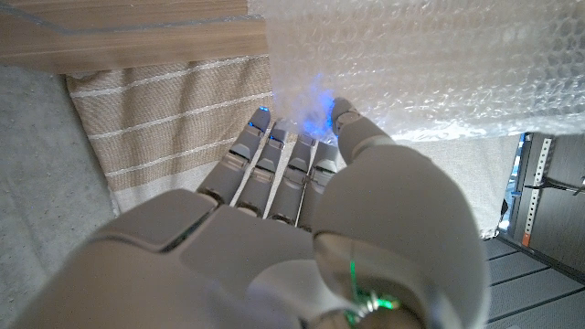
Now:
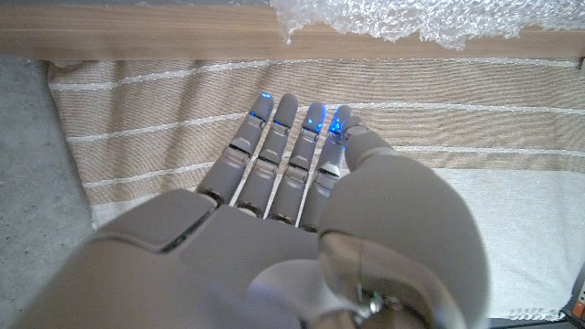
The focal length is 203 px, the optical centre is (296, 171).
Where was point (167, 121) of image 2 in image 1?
[171, 113]
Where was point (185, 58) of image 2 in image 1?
[181, 61]
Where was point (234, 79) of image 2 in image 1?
[222, 74]
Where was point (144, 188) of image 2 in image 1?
[157, 172]
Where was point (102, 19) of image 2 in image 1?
[135, 37]
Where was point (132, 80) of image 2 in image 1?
[139, 83]
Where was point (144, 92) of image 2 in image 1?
[150, 92]
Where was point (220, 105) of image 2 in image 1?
[213, 96]
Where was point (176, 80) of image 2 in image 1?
[176, 80]
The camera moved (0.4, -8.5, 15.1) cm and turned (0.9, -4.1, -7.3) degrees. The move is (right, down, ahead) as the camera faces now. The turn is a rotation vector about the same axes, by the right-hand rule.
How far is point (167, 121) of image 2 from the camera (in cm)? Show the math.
Same point in image 1: (171, 113)
Lens distortion: small
Without the rotation = (171, 113) rotated by (-0.9, 4.1, 7.3) degrees = (198, 105)
Disparity in x = 198 - 167 = 31 px
Pixels from centre = 198 - 296 = -98 px
Depth = (focal length * move right - pixels from centre * move ahead) / disparity = (203 * 0.4 - (-98) * 15.1) / 31 = (81.2 - (-1479.8)) / 31 = 1561 / 31 = 50.4 cm
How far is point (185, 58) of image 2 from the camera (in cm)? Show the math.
Same point in image 1: (181, 61)
Lens distortion: small, but non-square pixels can throw off triangulation
Depth by eye ≈ 46.0 cm
